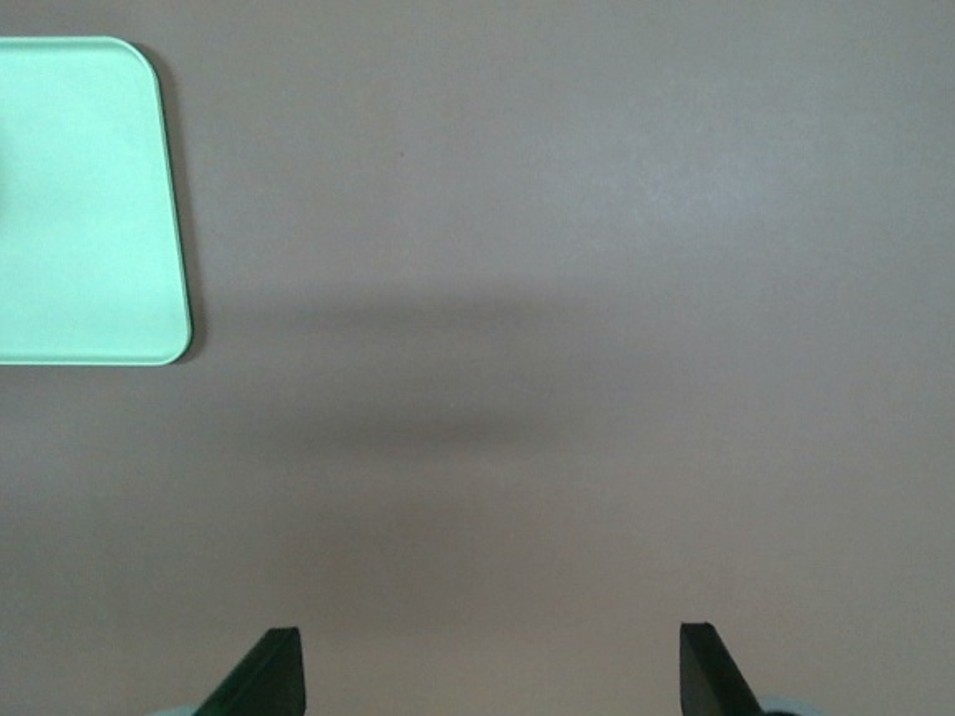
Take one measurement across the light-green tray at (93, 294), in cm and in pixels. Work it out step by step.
Real span ≈ 27.0 cm
Edges: (95, 38), (95, 363)
Span in pixels = 363 - 38 = 325 px
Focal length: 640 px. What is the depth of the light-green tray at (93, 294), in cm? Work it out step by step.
Distance from the camera = focal length · real span / span in pixels = 640 · 27.0 / 325 = 53.2 cm
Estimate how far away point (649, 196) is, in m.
0.523
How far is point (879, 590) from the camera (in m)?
0.600
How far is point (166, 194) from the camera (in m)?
0.540
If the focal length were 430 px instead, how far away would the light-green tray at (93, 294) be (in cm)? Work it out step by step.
Distance from the camera = focal length · real span / span in pixels = 430 · 27.0 / 325 = 35.7 cm
